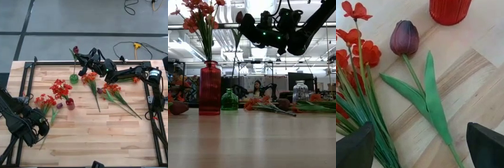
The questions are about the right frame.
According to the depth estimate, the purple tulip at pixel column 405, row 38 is 221 millimeters from the camera.
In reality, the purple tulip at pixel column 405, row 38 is 34 millimeters wide.
